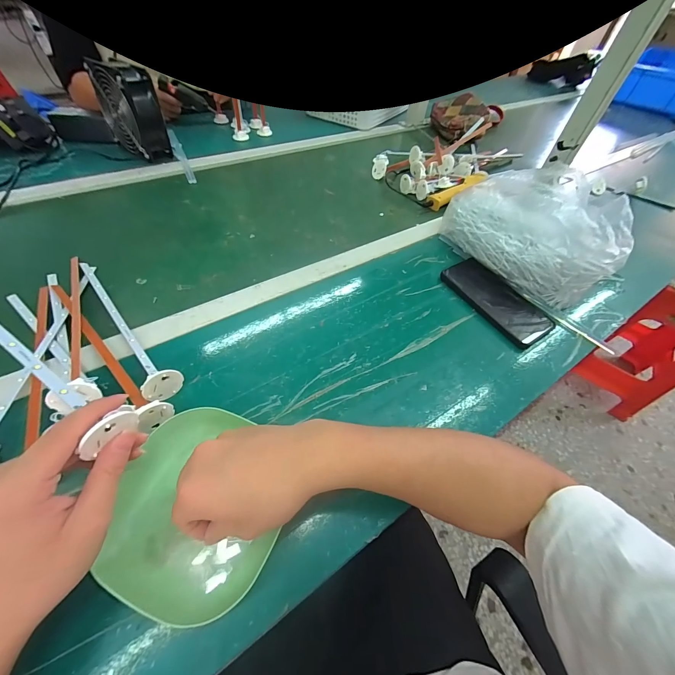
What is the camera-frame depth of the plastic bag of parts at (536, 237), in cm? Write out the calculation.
Edges: (463, 190), (620, 268)
True size across the line of sight ≈ 27.6 cm
Size in the image = √((620 − 463)² + (268 − 190)²) = 175 px
Focal length ≈ 300 px
Distance = focal length × true size / size in the image = 300 × 27.6 / 175 = 47.3 cm
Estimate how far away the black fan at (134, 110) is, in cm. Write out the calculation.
Edges: (114, 61), (151, 162)
True size across the line of sight ≈ 22.3 cm
Size in the image = √((151 − 114)² + (162 − 61)²) = 108 px
Distance = focal length × true size / size in the image = 300 × 22.3 / 108 = 61.9 cm
